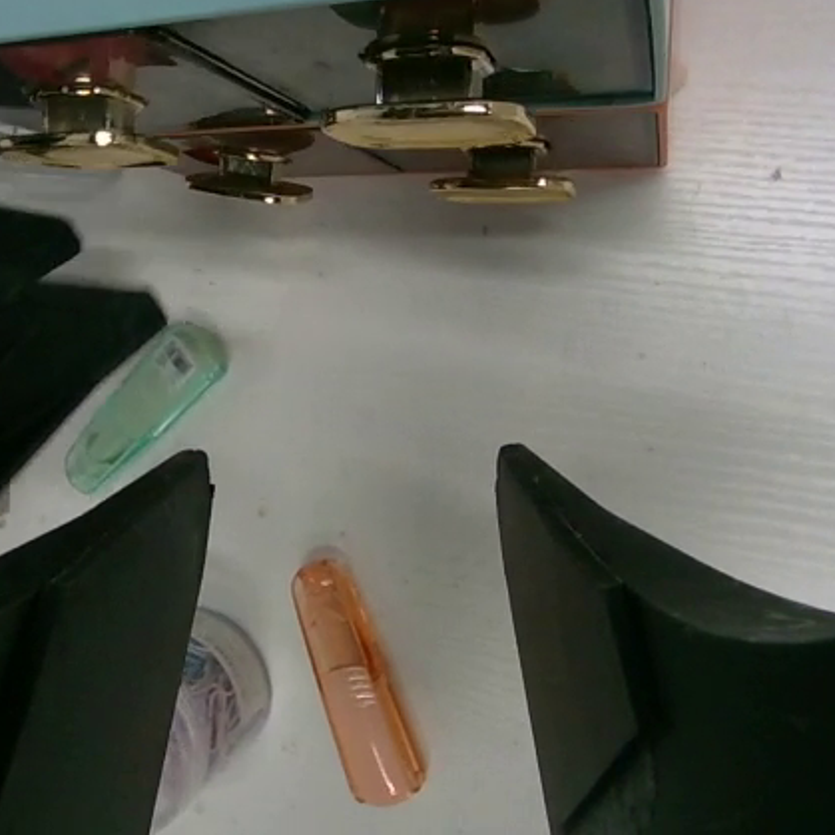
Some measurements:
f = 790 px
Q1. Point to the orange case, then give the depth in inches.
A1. (x=359, y=704), 10.5 in

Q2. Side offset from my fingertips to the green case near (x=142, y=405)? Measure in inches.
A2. Left by 3.3 in.

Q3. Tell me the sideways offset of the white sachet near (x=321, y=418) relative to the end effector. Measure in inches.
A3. I can't tell, because I don't see any white sachet.

